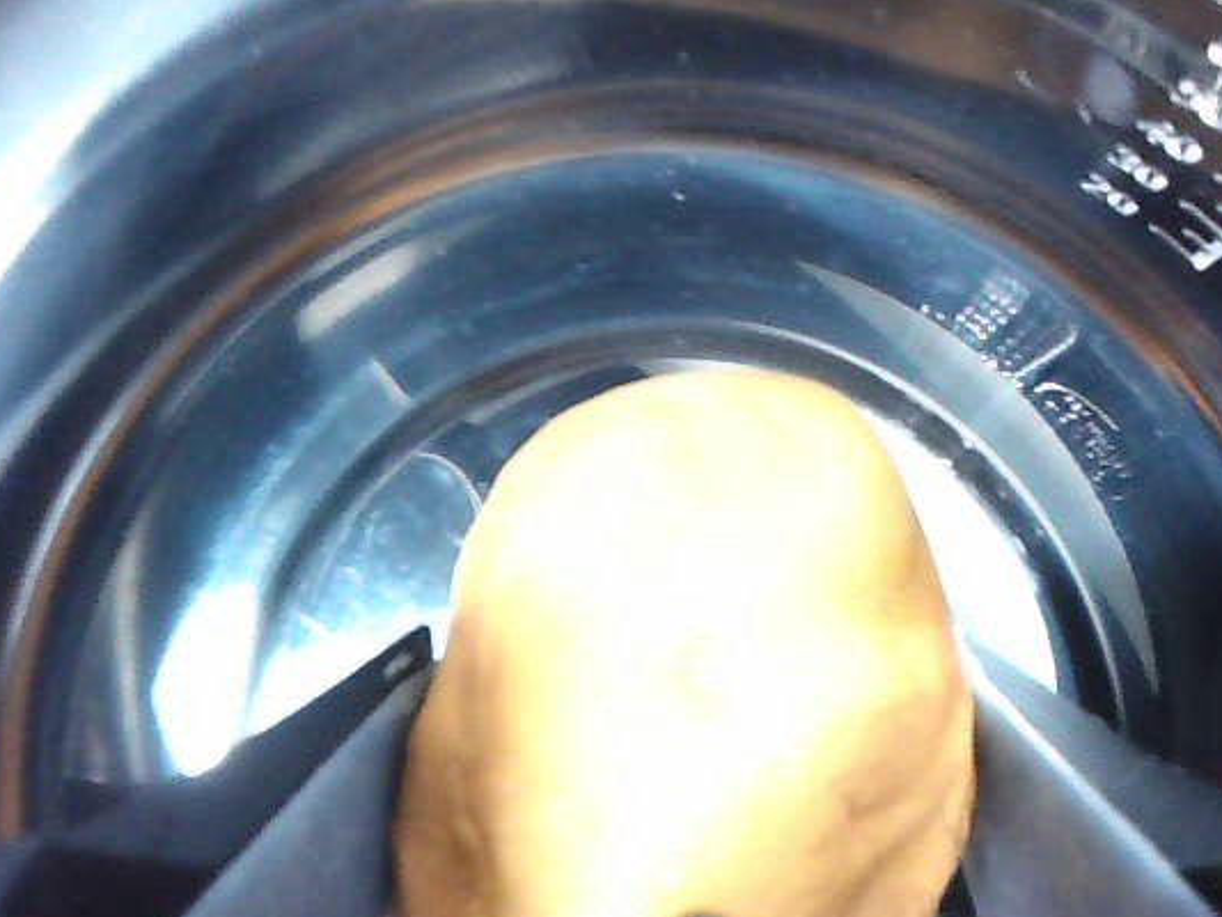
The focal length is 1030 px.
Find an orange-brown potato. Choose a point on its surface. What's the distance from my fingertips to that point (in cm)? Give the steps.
Where the fingertips would meet: at (684, 652), depth: about 13.4 cm
Orange-brown potato: at (700, 709), depth: about 8.7 cm
Forward = object depth - fingertip depth = 8.7 - 13.4 = -4.7 cm
Right of the fingertips: about 0.1 cm
Down from the fingertips: about -0.4 cm
Total distance = sqrt(forward^2 + right^2 + down^2) = sqrt((-4.7)^2 + 0.1^2 + (-0.4)^2) = 4.7 cm
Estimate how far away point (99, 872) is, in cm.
7.0
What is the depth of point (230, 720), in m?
0.17
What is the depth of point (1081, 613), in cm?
16.8
